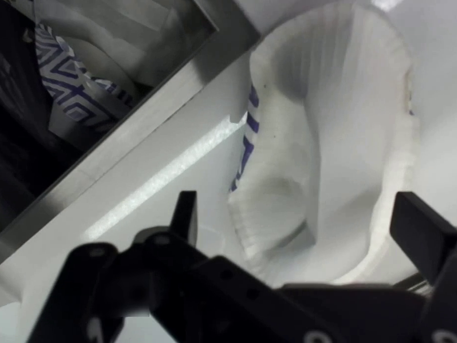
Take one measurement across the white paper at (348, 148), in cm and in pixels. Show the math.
Real size ≈ 9.7 cm
Opposite edges: (245, 132), (413, 159)
Size in pixels = √((413 - 245)² + (159 - 132)²) = 170 px
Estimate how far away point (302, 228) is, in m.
0.248
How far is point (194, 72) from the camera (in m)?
0.213
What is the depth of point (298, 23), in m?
0.182
